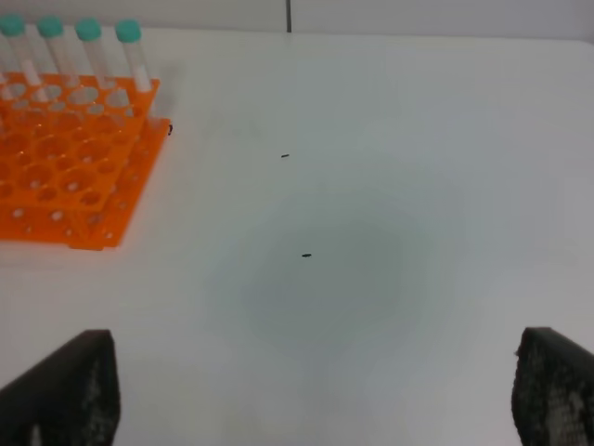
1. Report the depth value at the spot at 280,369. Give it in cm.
I'd say 39.7 cm.
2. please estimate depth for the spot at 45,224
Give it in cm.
About 46.9 cm.
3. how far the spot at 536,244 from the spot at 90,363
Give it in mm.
429 mm
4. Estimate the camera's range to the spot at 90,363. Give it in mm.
About 103 mm from the camera.
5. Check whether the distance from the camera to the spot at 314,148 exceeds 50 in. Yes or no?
No
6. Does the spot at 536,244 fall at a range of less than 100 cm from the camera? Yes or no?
Yes
